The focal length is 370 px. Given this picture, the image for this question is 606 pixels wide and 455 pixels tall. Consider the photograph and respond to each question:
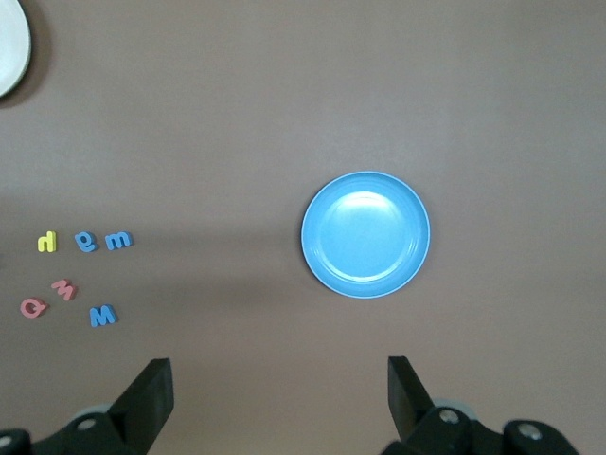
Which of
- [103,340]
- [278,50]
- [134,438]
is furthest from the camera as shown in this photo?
[103,340]

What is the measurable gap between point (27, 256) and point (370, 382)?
23.70 inches

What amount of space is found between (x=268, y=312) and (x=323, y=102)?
1.133ft

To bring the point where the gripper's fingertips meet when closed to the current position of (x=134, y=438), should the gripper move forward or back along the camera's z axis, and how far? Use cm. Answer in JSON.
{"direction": "back", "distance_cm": 4.6}

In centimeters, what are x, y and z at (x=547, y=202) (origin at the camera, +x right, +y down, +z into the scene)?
(39.0, -4.3, 58.4)

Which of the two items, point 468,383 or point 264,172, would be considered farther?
point 468,383

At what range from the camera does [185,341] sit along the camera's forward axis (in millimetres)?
607

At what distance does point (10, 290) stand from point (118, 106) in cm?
35.2

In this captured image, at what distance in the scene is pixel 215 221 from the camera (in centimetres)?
58.6

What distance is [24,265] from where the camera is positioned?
593 mm

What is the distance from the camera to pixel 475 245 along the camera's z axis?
591mm

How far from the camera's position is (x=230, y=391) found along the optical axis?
61.7cm

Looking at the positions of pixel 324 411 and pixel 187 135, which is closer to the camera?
pixel 187 135

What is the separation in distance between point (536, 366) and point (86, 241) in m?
0.772

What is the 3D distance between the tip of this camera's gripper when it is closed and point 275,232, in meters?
0.429

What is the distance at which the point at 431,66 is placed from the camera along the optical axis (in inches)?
22.11

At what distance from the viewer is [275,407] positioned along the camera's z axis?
620 millimetres

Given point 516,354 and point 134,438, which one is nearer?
point 134,438

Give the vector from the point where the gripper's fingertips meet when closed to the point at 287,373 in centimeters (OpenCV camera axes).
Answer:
(-1.9, 18.3, 44.9)

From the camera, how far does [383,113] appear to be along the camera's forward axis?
1.868ft

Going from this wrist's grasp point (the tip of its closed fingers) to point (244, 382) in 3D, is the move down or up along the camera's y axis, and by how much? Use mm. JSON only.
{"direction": "down", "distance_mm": 198}

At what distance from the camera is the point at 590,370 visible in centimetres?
61.4

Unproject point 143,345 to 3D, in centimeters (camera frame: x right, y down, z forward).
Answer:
(-27.0, 19.4, 60.8)

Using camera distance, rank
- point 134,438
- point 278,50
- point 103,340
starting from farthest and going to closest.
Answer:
1. point 103,340
2. point 278,50
3. point 134,438

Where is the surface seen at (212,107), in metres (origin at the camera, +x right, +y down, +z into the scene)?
(-0.144, -0.188, 0.567)

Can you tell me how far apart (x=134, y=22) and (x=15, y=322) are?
52.3 centimetres

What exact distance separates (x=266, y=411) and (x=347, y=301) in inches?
9.29
